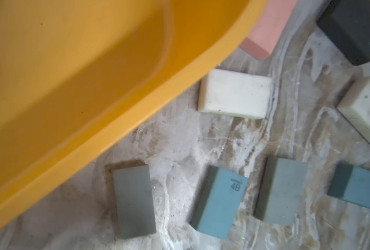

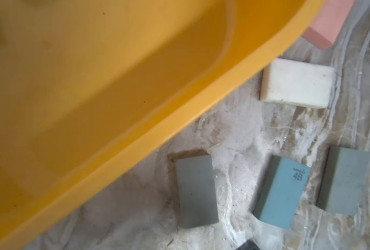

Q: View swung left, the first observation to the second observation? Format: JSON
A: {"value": "yes"}
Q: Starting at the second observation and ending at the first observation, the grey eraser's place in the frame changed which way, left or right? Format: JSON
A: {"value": "left"}
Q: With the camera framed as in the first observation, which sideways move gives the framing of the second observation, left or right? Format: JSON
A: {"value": "left"}
